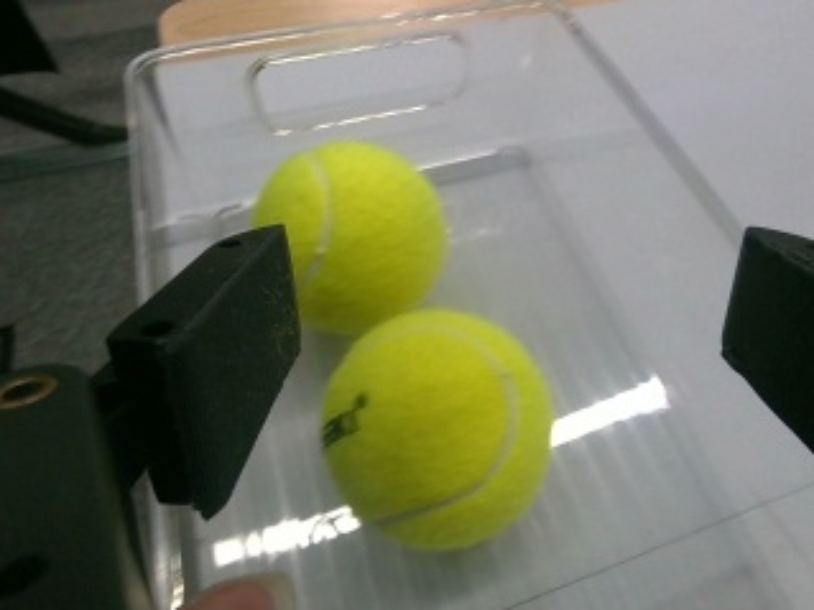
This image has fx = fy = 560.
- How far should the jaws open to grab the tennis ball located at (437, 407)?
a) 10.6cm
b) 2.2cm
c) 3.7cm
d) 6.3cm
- d) 6.3cm
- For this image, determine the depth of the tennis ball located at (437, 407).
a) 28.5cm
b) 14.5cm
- b) 14.5cm
